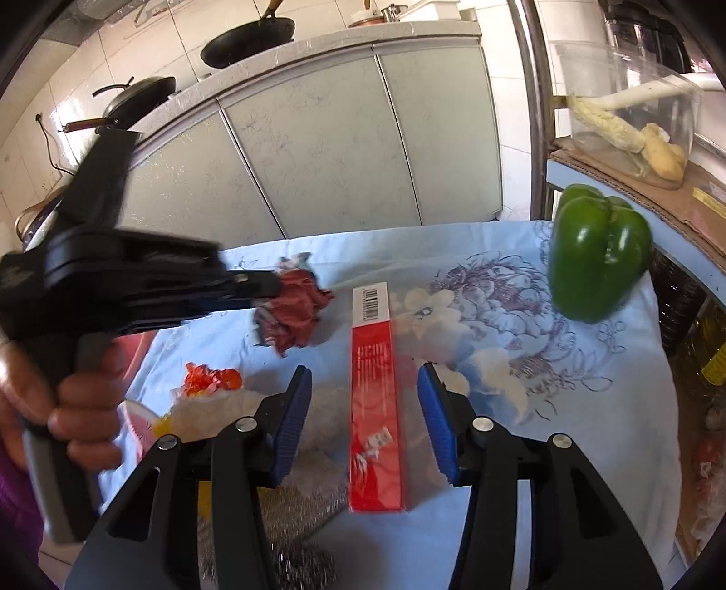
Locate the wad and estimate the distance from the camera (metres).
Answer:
(295, 312), 0.188 metres

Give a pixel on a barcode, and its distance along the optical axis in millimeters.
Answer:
(370, 304), 172 millimeters

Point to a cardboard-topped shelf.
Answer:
(635, 191)

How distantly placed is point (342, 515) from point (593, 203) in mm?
229

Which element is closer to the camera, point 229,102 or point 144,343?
point 144,343

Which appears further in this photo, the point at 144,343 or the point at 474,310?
the point at 144,343

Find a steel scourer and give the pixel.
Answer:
[299,558]

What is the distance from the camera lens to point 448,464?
70 millimetres

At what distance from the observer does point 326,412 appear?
0.558ft

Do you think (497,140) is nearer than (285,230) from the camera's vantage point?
No

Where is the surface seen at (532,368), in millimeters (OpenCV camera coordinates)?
(105, 43, 149)

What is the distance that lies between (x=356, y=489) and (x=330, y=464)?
50mm

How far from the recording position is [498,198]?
3.031ft

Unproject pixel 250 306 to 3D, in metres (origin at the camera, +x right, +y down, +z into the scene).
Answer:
(-0.082, 0.005, 0.189)

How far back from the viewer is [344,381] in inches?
7.29

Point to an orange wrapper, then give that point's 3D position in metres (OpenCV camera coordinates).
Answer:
(209, 379), at (-0.111, 0.056, 0.171)

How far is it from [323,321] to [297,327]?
4.4cm

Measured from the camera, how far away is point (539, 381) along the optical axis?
0.466 feet

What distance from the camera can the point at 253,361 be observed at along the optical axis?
219 mm

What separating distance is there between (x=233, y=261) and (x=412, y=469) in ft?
1.032

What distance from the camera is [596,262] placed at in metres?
0.117

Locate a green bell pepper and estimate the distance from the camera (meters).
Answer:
[598,258], 0.116 meters

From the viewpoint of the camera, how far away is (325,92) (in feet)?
1.709
